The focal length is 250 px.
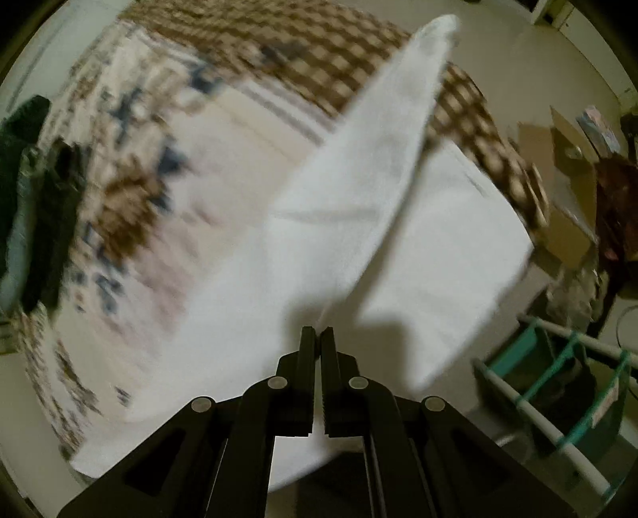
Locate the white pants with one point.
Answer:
(383, 223)

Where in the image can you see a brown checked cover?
[303, 44]

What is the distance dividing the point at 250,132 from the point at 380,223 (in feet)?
0.420

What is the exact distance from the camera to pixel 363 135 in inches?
6.46

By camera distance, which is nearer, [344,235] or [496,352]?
[344,235]

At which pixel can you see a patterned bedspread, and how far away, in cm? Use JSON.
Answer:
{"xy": [132, 191], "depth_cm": 19.2}

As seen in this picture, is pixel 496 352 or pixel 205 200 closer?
pixel 205 200

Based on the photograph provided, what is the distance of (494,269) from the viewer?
168 millimetres

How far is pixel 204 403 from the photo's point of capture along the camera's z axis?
62 mm

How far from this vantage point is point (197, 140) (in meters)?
0.178

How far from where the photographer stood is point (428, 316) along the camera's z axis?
0.588 feet

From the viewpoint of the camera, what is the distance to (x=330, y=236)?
6.79 inches

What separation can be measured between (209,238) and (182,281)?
4.7 centimetres

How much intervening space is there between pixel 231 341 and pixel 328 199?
5.42 inches

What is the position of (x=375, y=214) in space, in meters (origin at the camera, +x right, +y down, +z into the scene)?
(0.041, -0.039, 0.167)

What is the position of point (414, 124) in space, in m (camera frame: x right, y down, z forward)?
(0.075, -0.112, 0.154)

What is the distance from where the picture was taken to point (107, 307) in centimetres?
20.8

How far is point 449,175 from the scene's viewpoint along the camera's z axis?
0.547 ft

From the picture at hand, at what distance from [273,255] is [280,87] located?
14.8cm
